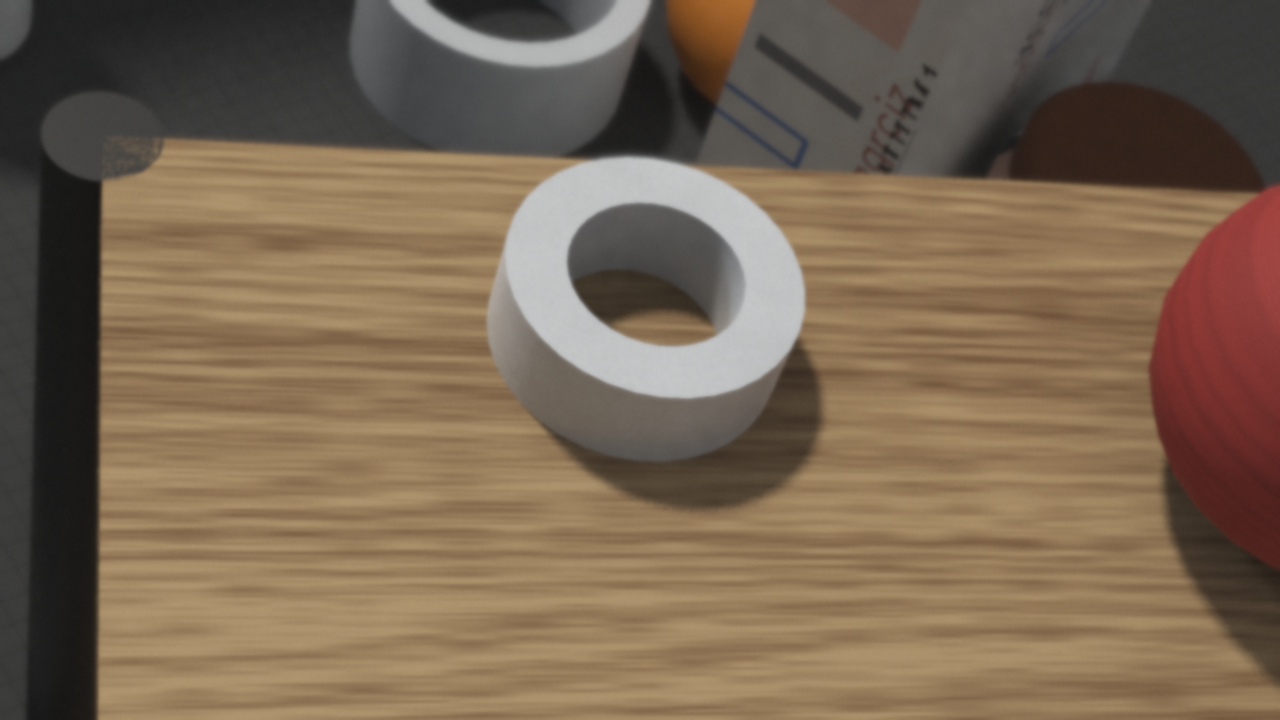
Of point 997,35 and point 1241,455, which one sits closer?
point 1241,455

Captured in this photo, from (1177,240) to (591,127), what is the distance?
1.160 ft

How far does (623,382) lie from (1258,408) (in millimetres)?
104

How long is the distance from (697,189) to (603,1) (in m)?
0.398

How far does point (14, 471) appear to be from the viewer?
663 mm

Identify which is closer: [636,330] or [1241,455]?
[1241,455]

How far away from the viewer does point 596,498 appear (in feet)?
1.279

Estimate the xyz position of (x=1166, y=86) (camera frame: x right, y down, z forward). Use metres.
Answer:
(0.202, -0.105, 0.877)

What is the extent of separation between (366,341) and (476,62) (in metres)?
0.352

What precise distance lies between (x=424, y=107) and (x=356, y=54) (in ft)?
0.124

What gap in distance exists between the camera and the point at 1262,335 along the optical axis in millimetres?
374

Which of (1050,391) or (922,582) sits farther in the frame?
(1050,391)

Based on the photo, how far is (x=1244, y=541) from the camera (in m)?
0.394

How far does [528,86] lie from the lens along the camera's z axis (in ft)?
2.452

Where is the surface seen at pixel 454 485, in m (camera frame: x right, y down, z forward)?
(-0.031, 0.021, 0.385)

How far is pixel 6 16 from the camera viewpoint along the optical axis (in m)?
0.736

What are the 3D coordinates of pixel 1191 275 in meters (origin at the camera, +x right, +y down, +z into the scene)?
(0.095, -0.015, 0.395)

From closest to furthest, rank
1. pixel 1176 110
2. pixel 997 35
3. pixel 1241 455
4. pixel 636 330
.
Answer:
pixel 1241 455
pixel 636 330
pixel 997 35
pixel 1176 110

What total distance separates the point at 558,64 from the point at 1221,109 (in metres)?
0.282

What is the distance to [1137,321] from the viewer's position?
1.454 ft

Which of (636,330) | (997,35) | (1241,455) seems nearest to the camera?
(1241,455)

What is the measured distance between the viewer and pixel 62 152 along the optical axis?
40.9cm

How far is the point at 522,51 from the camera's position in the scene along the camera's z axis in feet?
2.438
